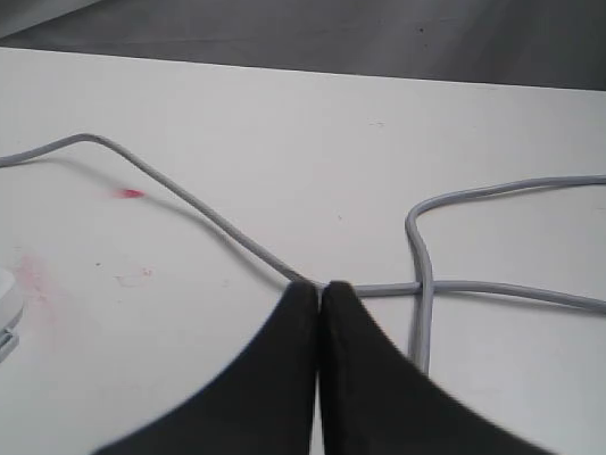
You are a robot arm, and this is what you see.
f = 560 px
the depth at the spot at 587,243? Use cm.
The spot at 587,243 sits about 41.6 centimetres away.
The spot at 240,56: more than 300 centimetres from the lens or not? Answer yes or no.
no
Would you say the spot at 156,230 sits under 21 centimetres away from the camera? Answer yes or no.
no
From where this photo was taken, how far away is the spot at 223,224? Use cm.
Somewhere near 41.2 centimetres.
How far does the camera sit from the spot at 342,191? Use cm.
Somewhere near 46.1 centimetres.
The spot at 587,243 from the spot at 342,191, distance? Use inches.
It's about 7.4 inches.
